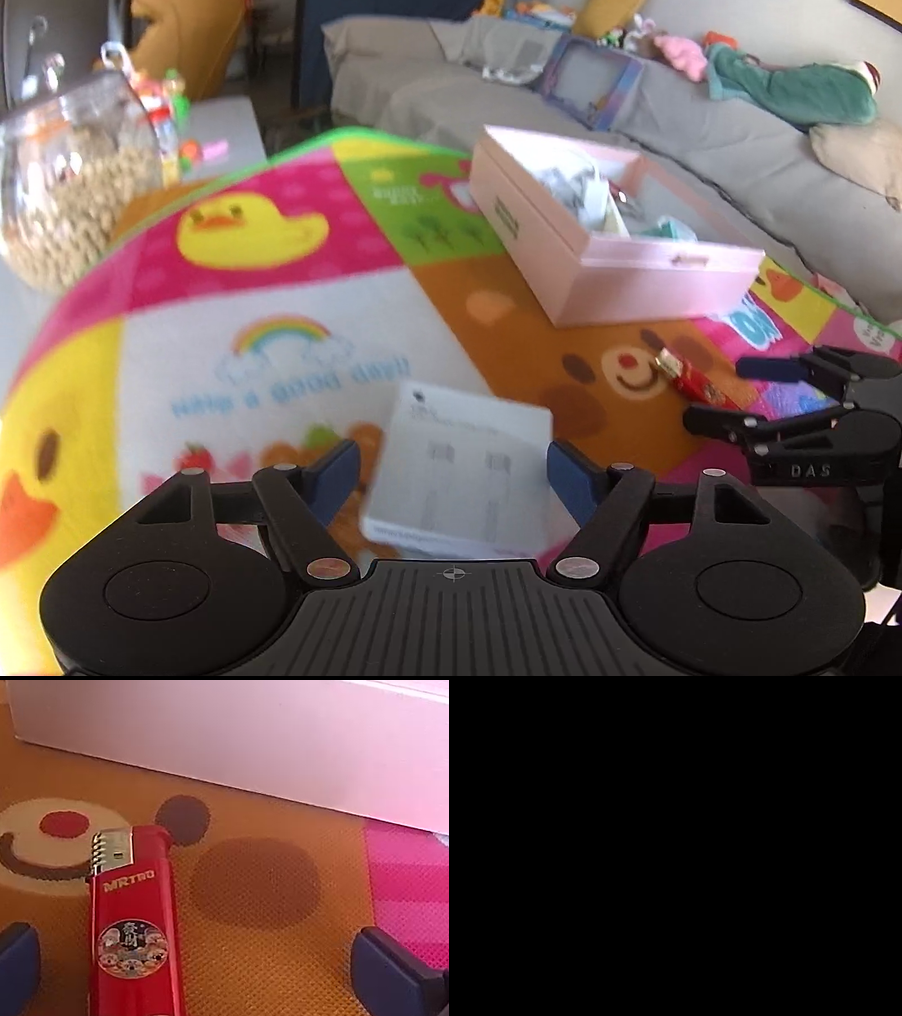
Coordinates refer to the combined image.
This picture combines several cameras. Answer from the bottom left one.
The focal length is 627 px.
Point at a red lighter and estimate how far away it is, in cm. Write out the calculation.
Position in the image: (137, 963)
Endpoints: (90, 957), (179, 955)
Span in pixels = √((179 - 90)² + (957 - 955)²) = 89 px
True span ≈ 2.2 cm
Distance from the camera = focal length · true span / span in pixels = 627 · 2.2 / 89 = 15.5 cm
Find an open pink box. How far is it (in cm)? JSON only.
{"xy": [294, 728], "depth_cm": 19.2}
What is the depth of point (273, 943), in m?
0.168
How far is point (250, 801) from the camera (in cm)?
21.3
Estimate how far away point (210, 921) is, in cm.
17.4
